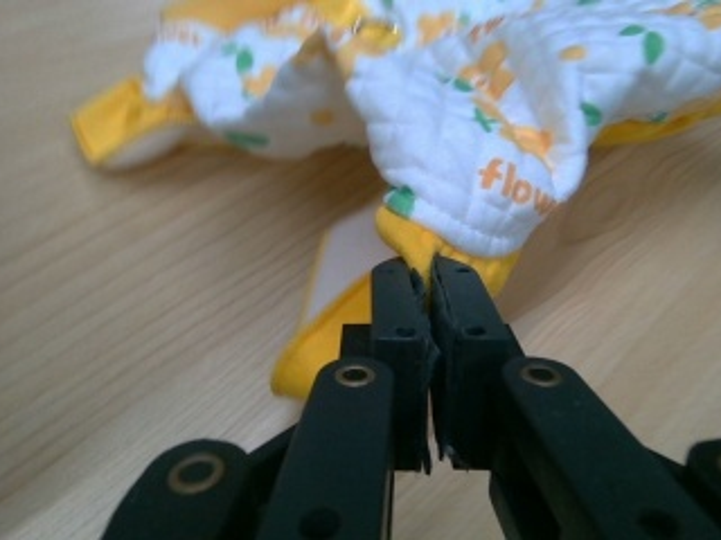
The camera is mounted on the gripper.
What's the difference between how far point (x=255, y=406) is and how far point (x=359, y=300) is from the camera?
Something like 2.9 centimetres.
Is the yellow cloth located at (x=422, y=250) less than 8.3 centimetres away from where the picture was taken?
Nope
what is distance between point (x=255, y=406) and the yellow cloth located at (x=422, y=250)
That's roughly 7.6 centimetres.
